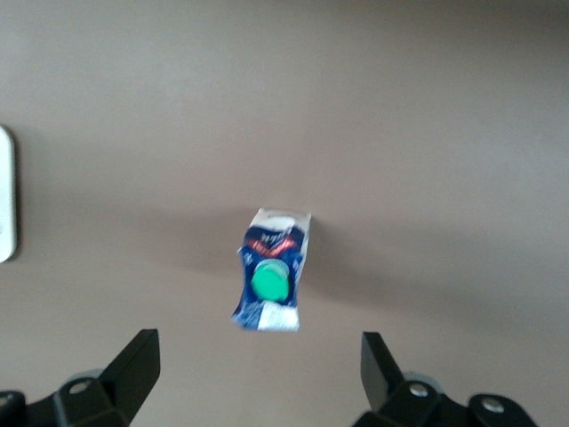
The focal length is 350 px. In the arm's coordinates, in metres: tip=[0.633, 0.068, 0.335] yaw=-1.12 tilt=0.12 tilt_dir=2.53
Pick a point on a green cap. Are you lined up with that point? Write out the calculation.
Green cap: pixel (269, 282)
Where the gripper would land: (292, 248)
Gap right in the picture ≈ -0.017 m
Gap up in the picture ≈ -0.023 m
Picture right, in the arm's axes = (cos(yaw), sin(yaw)) = (cos(-1.12), sin(-1.12)) = (0.436, -0.900)
Picture up, in the arm's axes = (-sin(yaw), cos(yaw)) = (0.900, 0.436)
Move = gap right × picture right + gap up × picture up = -0.017 × (0.436, -0.900) + (-0.023) × (0.900, 0.436) = (-0.028, 0.005) m
Goal = tip + move = (0.633, 0.068) + (-0.028, 0.005) = (0.605, 0.073) m
Distance to move = √((-0.028)² + 0.005²) = 0.028 m
Lined up (within 0.02 m)? 0.028 ≥ 0.02, so no
